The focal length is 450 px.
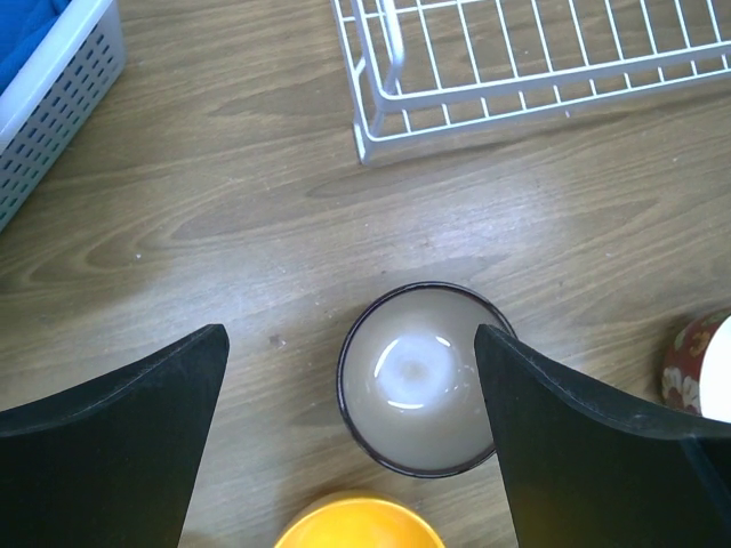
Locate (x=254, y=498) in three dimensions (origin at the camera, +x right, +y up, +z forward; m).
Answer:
(-0.077, -0.147, 0.298)

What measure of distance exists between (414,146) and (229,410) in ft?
0.744

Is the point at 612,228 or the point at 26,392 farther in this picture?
the point at 612,228

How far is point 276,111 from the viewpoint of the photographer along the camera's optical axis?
12.49 inches

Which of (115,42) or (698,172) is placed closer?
(115,42)

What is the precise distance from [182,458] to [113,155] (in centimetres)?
26.0

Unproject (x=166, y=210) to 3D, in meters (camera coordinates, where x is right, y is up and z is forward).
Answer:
(-0.138, 0.047, 0.304)

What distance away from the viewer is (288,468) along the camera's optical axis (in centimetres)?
30.2

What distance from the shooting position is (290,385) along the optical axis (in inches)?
12.06

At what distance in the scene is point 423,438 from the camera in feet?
1.022

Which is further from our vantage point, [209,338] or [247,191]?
[247,191]

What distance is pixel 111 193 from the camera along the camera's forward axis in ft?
0.984

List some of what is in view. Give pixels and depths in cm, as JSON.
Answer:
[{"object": "dark-rimmed bowl", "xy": [415, 377], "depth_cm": 31.4}]

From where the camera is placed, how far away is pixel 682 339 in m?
0.305

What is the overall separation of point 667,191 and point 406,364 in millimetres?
251

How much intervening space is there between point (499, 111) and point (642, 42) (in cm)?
13.9

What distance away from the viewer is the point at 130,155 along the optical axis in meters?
0.303

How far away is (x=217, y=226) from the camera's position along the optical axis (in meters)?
0.307
